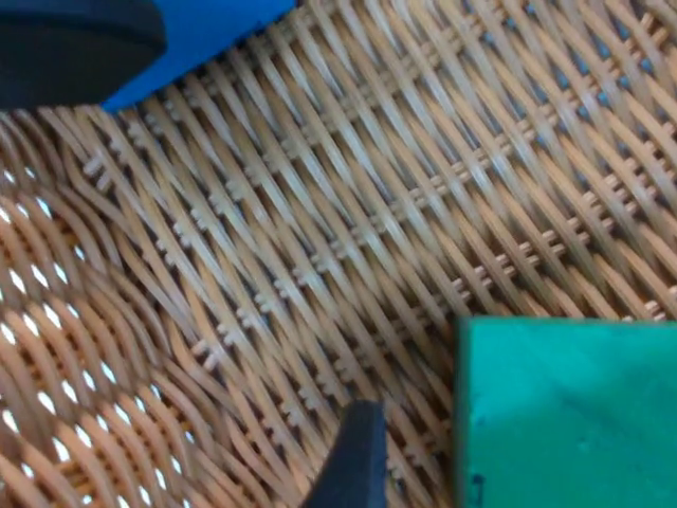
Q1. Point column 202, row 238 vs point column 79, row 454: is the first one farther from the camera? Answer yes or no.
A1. yes

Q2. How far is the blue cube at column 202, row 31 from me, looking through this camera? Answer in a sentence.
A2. The blue cube at column 202, row 31 sits about 13.2 cm away.

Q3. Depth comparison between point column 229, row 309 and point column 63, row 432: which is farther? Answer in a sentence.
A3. Point column 229, row 309, it's more distant.

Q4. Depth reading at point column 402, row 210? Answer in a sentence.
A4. The depth is 14.5 cm.

